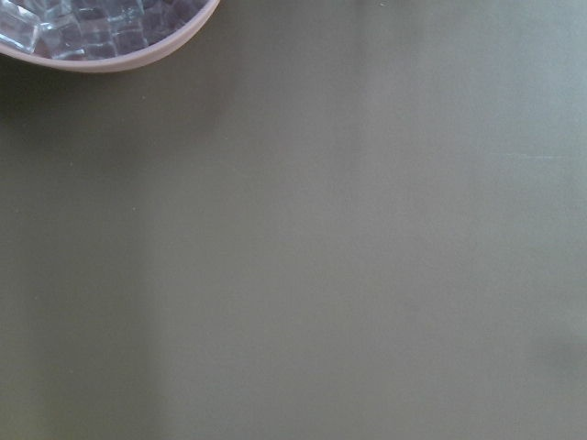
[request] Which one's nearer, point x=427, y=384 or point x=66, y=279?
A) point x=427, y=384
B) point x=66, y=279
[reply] B) point x=66, y=279
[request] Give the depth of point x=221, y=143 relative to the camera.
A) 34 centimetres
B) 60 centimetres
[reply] A) 34 centimetres
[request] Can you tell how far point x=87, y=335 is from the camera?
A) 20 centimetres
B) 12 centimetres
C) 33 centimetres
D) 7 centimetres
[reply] C) 33 centimetres
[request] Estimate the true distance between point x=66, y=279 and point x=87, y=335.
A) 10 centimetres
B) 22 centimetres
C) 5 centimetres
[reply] C) 5 centimetres
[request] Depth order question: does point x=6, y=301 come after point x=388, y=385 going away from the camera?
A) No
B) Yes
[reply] A) No
